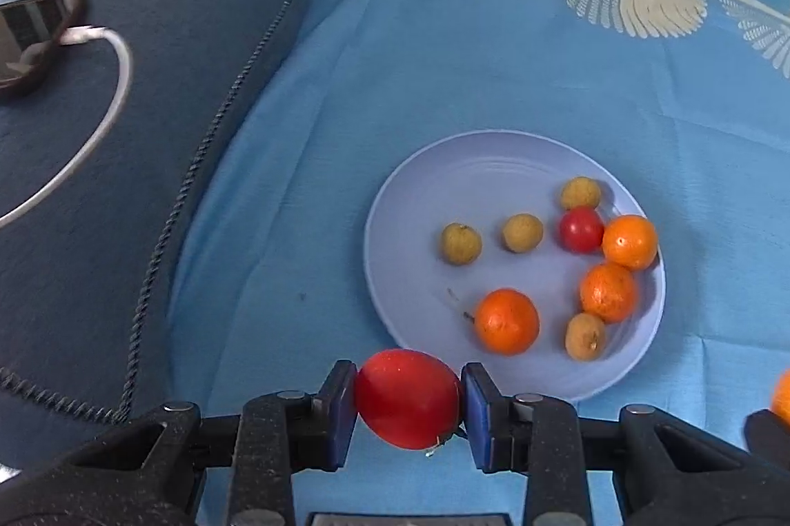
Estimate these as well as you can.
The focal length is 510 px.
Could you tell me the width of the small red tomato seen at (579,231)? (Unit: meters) 0.033 m
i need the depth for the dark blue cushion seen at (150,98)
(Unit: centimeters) 26.3 cm
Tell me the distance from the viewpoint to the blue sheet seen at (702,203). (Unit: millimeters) 377 mm
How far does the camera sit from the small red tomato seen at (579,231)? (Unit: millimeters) 331 mm
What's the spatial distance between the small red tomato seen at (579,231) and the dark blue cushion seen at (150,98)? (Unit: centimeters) 28.4 cm
